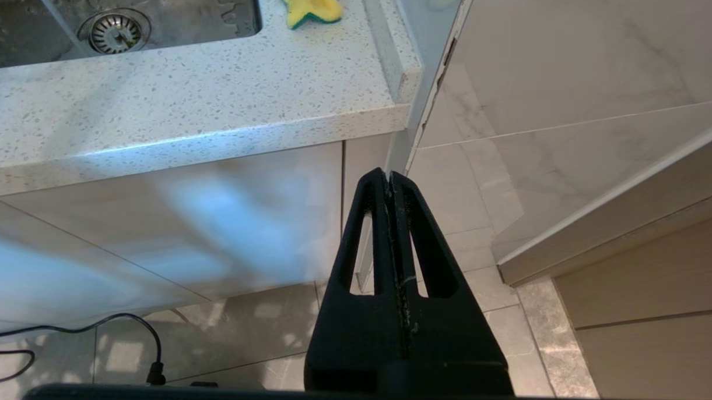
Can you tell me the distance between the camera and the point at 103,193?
35.8cm

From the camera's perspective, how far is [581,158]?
41.4 cm

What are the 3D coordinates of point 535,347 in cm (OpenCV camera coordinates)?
(39.6, 32.5, 82.5)

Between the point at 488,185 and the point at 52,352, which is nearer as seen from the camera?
the point at 488,185

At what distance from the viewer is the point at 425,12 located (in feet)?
0.806

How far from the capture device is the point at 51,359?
815 mm

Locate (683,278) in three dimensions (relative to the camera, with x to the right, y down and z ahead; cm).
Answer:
(50.4, 12.1, 57.7)

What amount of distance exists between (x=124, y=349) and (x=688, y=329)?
1076 mm

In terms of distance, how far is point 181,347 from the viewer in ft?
2.723

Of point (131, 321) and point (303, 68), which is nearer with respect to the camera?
point (303, 68)

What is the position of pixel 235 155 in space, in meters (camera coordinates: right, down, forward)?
(-0.099, -0.037, 0.308)

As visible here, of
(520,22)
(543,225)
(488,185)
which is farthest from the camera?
(543,225)

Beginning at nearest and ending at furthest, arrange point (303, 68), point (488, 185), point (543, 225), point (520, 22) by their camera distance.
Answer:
point (520, 22)
point (303, 68)
point (488, 185)
point (543, 225)

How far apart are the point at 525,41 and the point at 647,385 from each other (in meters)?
0.766

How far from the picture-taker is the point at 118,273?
1.886ft

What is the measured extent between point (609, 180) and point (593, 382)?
1.803 feet

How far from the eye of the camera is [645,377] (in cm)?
69.0

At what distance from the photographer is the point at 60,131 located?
0.931ft

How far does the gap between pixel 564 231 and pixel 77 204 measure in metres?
0.695

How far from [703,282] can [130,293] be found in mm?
935

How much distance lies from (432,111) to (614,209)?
423mm

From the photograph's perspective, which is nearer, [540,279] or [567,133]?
[567,133]

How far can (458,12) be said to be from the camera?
198 millimetres
